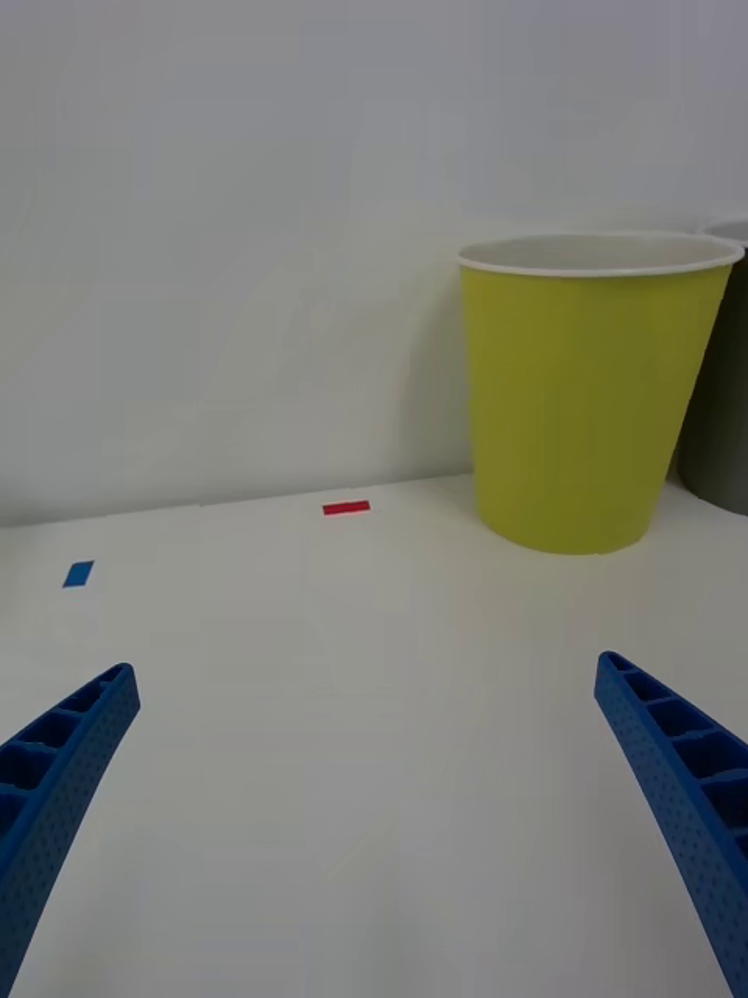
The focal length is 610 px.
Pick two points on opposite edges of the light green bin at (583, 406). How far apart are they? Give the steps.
True size ≈ 28.0 cm
Edges: (600, 235), (608, 553)
Apparent size = √((608 − 600)² + (553 − 235)²) = 318 px
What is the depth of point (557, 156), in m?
0.515
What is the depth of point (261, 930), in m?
0.269
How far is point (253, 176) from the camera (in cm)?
49.3
